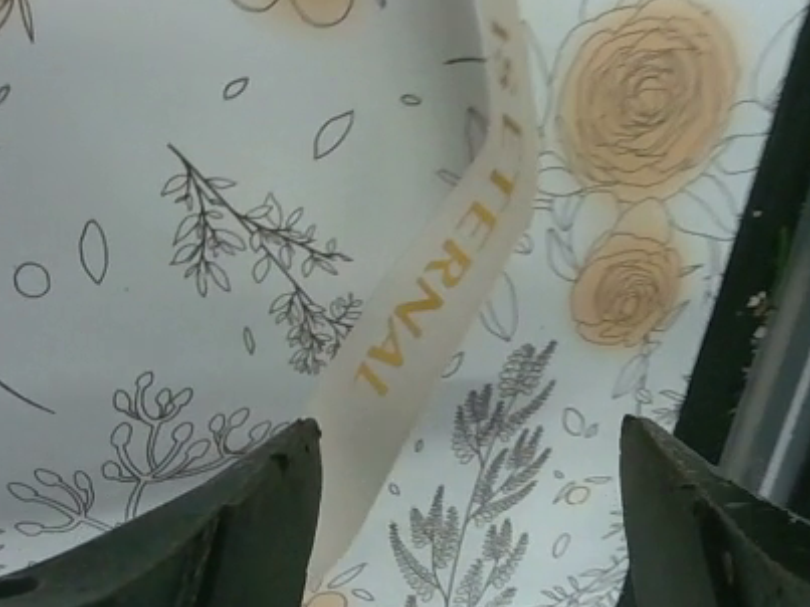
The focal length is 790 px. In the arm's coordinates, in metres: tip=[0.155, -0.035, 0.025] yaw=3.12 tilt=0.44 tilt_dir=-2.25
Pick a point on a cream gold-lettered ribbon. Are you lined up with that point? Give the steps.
Cream gold-lettered ribbon: pixel (374, 388)
Going straight down, the gripper lands at: (442, 383)
Error right in the image ≈ -0.014 m
Error up in the image ≈ 0.002 m
Image right, in the arm's axes = (cos(yaw), sin(yaw)) = (cos(3.12), sin(3.12)) = (-1.000, 0.022)
Image up, in the arm's axes = (-sin(yaw), cos(yaw)) = (-0.022, -1.000)
Move = error right * image right + error up * image up = -0.014 * (-1.000, 0.022) + 0.002 * (-0.022, -1.000) = (0.014, -0.002) m
Target = tip + move = (0.155, -0.035) + (0.014, -0.002) = (0.169, -0.037) m
Distance to move = sqrt(0.014^2 + (-0.002)^2) = 0.014 m
Lined up (within 0.02 m)? 0.014 < 0.02, so yes
